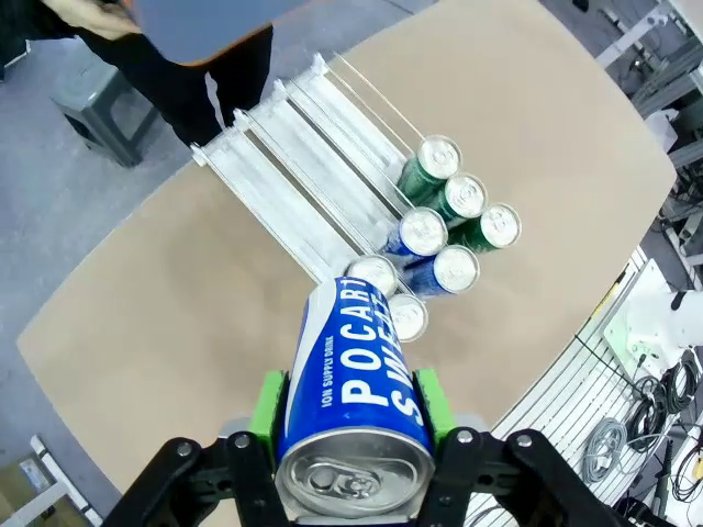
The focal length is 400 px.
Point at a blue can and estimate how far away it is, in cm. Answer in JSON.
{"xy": [355, 460], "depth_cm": 10.7}
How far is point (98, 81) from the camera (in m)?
0.985
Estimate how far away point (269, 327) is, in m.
0.524
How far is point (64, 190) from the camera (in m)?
1.334
